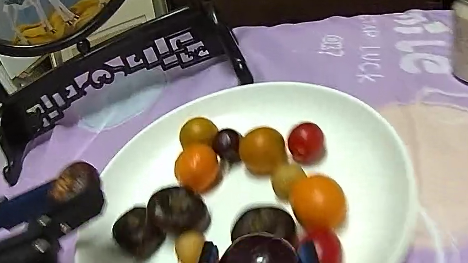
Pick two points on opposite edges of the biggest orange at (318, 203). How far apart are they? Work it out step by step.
Actual size ~ 3.4 cm
Opposite edges: (293, 212), (344, 195)
Apparent size = sqrt((344 - 293)**2 + (212 - 195)**2) = 54 px
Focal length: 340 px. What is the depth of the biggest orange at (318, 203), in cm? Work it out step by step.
Depth = focal length * actual size / apparent size = 340 * 3.4 / 54 = 21.4 cm
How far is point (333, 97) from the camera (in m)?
0.283
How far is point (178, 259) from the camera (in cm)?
21.8
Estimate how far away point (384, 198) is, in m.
0.214
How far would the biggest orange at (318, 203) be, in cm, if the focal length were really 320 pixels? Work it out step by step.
Depth = focal length * actual size / apparent size = 320 * 3.4 / 54 = 20.1 cm
